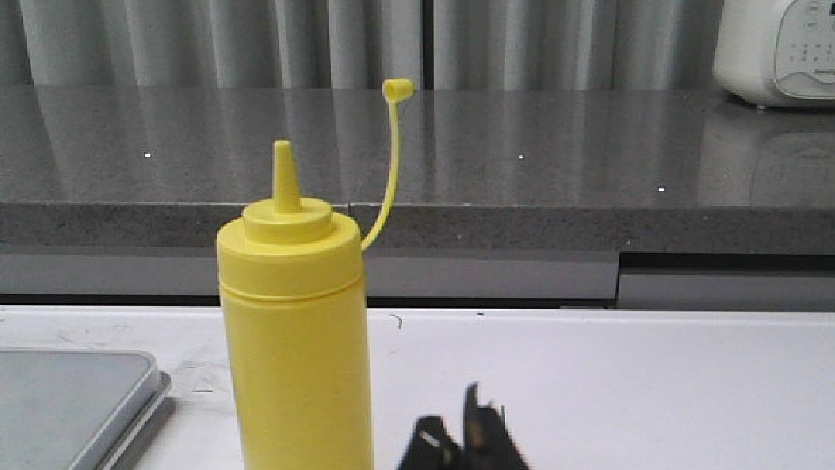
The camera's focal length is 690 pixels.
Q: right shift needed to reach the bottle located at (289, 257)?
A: no
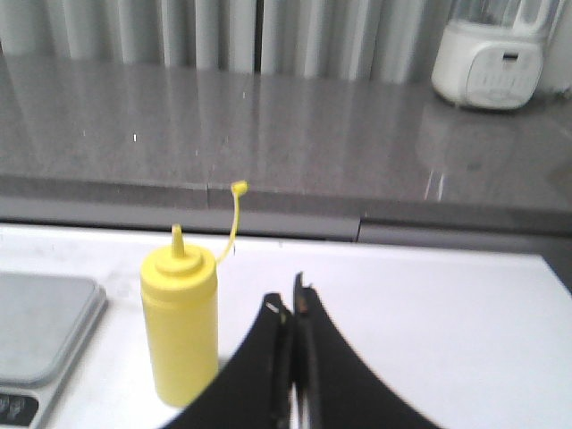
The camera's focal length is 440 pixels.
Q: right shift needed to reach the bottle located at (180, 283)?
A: no
